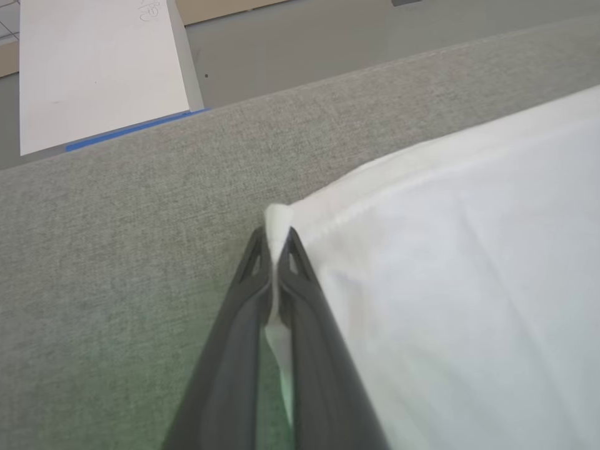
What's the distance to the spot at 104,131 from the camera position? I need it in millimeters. 353 millimeters
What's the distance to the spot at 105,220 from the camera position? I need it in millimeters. 112 millimeters
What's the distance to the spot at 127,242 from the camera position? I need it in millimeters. 109 millimeters
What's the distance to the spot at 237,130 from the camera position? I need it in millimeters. 131 millimeters
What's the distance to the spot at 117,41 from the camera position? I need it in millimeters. 380 millimeters
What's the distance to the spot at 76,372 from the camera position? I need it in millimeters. 96 millimeters
